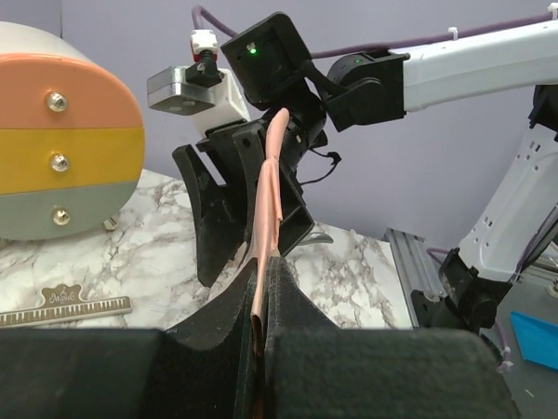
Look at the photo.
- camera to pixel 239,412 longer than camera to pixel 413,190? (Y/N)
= N
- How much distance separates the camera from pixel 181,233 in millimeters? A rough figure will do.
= 614
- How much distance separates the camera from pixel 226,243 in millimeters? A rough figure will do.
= 332
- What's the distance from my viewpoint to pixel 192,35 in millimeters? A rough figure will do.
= 273
